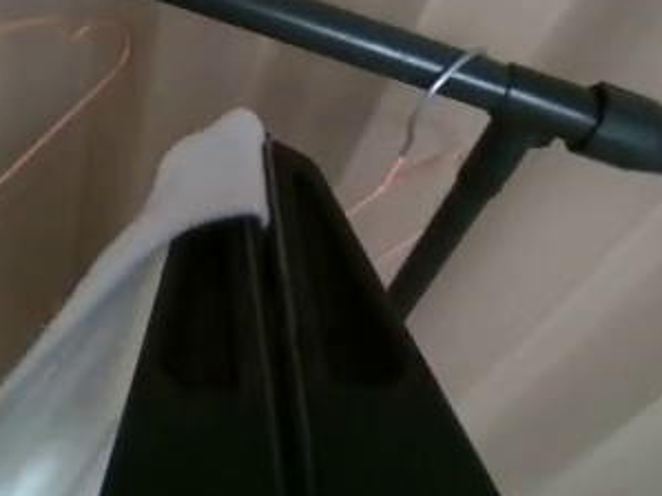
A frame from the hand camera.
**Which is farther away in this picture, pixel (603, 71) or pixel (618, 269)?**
pixel (618, 269)

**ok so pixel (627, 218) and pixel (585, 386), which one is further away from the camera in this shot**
pixel (585, 386)

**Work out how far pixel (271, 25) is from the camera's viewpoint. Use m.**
0.305

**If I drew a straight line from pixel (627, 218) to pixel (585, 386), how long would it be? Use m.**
0.251

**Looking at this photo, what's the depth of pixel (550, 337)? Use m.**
0.763

